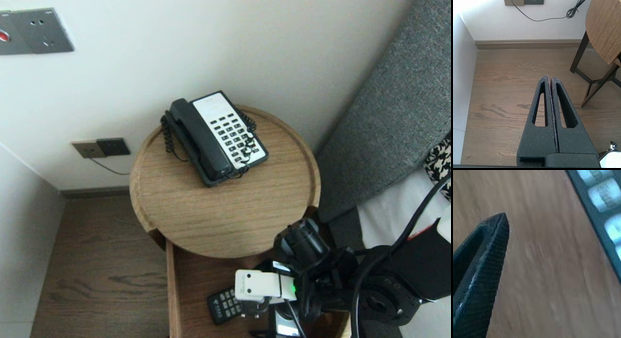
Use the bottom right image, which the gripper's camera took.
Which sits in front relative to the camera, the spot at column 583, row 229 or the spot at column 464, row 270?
spot at column 464, row 270
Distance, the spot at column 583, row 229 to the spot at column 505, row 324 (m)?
0.063
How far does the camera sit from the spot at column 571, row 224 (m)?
0.139
